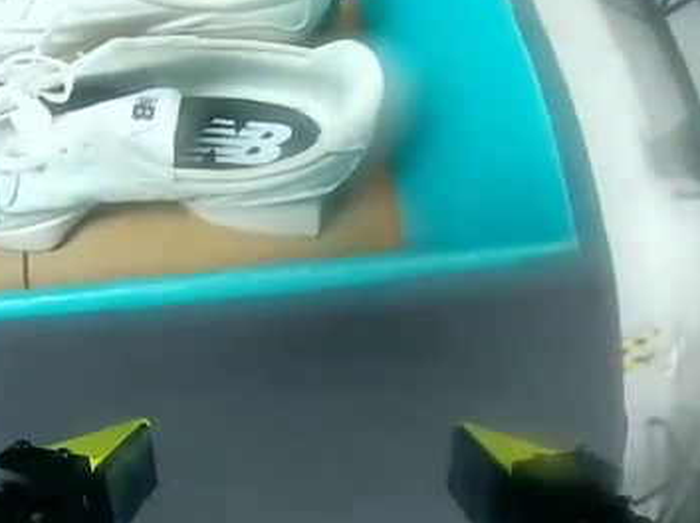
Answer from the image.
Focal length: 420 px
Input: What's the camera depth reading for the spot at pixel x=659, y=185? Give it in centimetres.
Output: ~157.2 cm
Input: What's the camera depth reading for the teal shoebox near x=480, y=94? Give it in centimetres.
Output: ~18.1 cm
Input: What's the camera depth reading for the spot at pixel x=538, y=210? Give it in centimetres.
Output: ~16.1 cm
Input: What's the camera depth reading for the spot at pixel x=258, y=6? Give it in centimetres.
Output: ~18.5 cm
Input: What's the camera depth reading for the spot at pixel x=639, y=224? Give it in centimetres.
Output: ~148.7 cm
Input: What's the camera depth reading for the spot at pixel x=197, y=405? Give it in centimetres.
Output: ~24.4 cm
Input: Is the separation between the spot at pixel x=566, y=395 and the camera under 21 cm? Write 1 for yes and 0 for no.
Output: 0
